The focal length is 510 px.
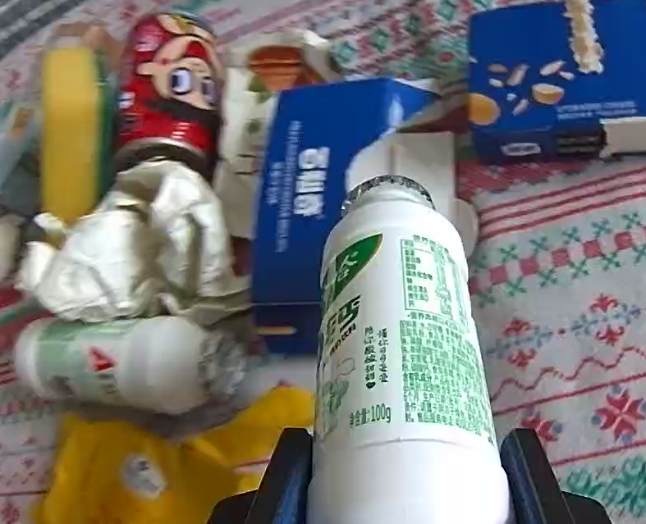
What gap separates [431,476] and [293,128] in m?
0.175

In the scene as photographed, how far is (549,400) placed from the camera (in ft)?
0.586

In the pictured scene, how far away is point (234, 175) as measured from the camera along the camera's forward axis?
25.2 centimetres

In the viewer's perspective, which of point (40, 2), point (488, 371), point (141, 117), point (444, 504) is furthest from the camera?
point (40, 2)

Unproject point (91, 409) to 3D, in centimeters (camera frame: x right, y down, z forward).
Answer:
(-11.4, 7.0, 25.6)

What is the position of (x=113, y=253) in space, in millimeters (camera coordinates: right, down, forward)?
(-91, -4, 236)

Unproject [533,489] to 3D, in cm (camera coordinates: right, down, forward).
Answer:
(3.5, 3.9, 8.6)

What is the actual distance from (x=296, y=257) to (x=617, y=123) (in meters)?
0.127

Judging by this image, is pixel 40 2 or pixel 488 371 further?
pixel 40 2

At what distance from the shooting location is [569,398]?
0.175 meters

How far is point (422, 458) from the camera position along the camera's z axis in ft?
0.291

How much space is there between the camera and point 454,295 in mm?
124

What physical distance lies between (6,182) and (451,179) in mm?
267

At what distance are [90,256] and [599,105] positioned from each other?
21.2cm

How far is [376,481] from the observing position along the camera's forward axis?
8.8 centimetres

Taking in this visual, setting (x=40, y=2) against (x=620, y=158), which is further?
(x=40, y=2)

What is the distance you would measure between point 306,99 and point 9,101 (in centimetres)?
30.7

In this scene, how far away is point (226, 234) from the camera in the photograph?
240 mm

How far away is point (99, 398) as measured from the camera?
23.3 centimetres

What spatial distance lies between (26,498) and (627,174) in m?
0.324

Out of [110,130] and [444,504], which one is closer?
[444,504]

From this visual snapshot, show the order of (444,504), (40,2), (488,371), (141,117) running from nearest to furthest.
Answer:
(444,504)
(488,371)
(141,117)
(40,2)

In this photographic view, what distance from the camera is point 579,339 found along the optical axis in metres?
0.181
